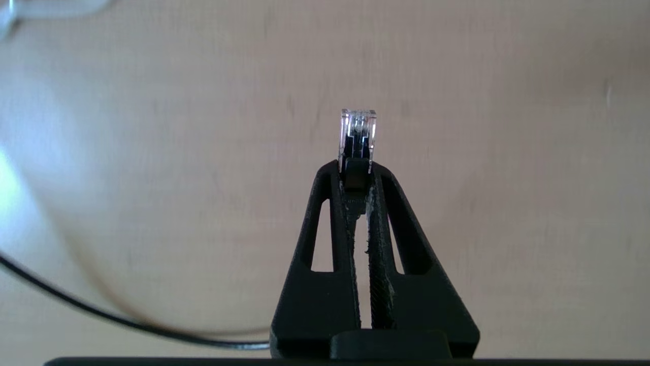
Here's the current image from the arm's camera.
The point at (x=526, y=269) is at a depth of 0.229 m.
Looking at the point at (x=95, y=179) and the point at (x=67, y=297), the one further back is the point at (x=67, y=297).
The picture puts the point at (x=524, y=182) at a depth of 0.206 m.
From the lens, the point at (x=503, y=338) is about 0.250 m away.
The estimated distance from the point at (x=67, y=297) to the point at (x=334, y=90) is 0.238 m.
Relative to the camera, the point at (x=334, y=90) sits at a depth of 0.183 m.
